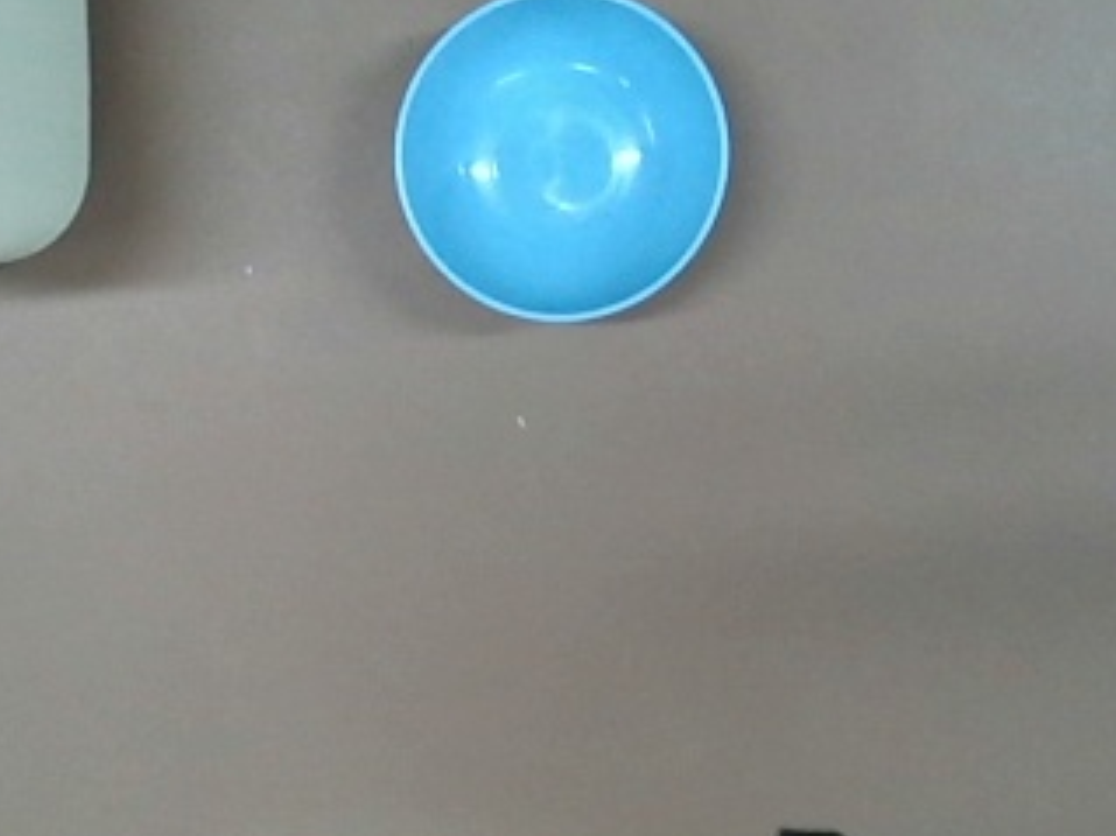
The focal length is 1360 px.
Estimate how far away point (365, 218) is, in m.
0.611
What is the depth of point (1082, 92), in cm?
59.2
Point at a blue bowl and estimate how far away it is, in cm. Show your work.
Position in the image: (561, 148)
Edges: (397, 153), (729, 153)
Size in the image = 729 - 397 = 332 px
Physical size ≈ 14.0 cm
Depth = focal length * physical size / size in the image = 1360 * 14.0 / 332 = 57.3 cm
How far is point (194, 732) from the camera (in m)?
0.639
